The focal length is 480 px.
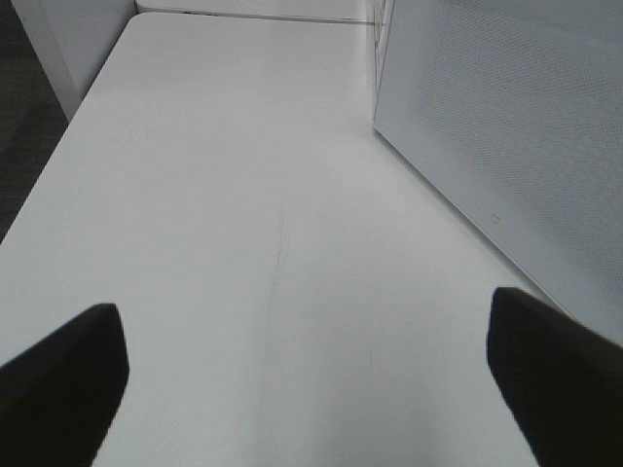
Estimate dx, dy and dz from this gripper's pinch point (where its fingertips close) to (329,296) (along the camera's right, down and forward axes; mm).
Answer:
(17, 40, 290)

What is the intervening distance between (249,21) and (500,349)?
0.675 meters

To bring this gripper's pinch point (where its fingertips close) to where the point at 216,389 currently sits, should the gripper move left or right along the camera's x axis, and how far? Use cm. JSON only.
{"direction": "left", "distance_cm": 6.9}

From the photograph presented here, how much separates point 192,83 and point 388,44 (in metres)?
0.262

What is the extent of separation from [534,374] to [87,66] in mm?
638

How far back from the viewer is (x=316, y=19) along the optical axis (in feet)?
2.319

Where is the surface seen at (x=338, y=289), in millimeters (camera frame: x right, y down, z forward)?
(25, 67, 416)

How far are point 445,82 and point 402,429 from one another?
0.284 meters

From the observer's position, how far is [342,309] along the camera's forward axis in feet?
1.323

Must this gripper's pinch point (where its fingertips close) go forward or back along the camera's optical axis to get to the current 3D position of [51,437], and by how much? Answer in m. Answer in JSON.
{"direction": "back", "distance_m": 0.032}

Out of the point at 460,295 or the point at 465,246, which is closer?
the point at 460,295

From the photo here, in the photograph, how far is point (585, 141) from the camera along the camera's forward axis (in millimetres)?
321

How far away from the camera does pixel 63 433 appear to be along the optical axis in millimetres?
93

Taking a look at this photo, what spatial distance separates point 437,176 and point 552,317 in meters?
0.395

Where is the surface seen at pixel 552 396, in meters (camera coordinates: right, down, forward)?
(0.048, 0.036, 0.095)

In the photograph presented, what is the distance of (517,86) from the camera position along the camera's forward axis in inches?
13.88

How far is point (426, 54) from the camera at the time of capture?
434mm

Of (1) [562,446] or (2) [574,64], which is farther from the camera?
(2) [574,64]

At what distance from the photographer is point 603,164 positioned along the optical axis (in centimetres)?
31.6

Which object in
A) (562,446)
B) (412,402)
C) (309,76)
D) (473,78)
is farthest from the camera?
(309,76)

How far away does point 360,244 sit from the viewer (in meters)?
0.447

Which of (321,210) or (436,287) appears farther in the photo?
(321,210)

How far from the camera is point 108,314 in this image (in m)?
0.111

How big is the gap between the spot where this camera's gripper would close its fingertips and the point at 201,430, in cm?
26.3

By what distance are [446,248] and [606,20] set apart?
0.225 m

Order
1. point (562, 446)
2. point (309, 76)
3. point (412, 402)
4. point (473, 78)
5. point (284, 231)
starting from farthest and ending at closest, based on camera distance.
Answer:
point (309, 76) > point (284, 231) > point (473, 78) > point (412, 402) > point (562, 446)

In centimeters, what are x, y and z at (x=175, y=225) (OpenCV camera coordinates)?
(-12.8, 1.2, 45.8)
